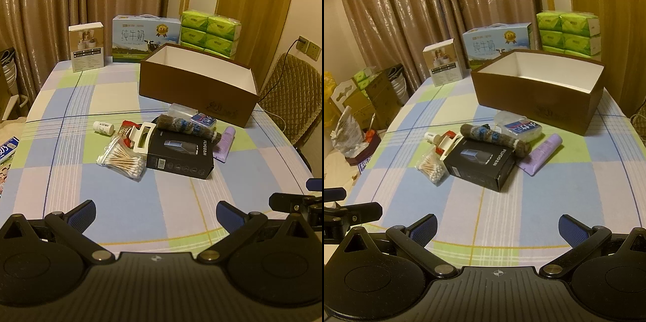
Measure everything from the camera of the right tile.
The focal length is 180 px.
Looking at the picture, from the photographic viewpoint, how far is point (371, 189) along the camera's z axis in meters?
0.434

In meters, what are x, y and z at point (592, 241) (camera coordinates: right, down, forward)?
(0.048, 0.036, 0.067)

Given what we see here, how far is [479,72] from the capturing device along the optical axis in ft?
1.558

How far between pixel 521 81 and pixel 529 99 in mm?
50

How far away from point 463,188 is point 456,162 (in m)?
0.054

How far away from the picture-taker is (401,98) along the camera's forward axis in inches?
61.94

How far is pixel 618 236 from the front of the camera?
0.230ft

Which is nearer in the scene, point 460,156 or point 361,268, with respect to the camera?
point 361,268

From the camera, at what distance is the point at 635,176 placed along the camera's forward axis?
287mm

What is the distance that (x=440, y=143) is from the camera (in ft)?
1.454

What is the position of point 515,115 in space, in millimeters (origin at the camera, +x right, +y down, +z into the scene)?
(77, -116, 460)

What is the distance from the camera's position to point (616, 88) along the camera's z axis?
2.512ft

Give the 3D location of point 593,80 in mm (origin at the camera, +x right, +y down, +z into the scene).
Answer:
(343, -266, 482)

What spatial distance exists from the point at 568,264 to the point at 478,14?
1.728 meters

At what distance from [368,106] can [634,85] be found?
5.604 feet

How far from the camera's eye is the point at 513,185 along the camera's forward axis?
34.9 centimetres

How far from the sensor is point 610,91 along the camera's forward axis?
0.788 m

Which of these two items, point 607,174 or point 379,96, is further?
point 379,96

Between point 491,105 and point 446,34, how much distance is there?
1264 millimetres

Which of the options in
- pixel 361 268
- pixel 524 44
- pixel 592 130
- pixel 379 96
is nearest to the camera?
pixel 361 268

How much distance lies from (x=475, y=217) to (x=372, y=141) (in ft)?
3.498

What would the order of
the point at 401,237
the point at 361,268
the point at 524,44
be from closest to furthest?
1. the point at 361,268
2. the point at 401,237
3. the point at 524,44

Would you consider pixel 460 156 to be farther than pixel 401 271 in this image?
Yes
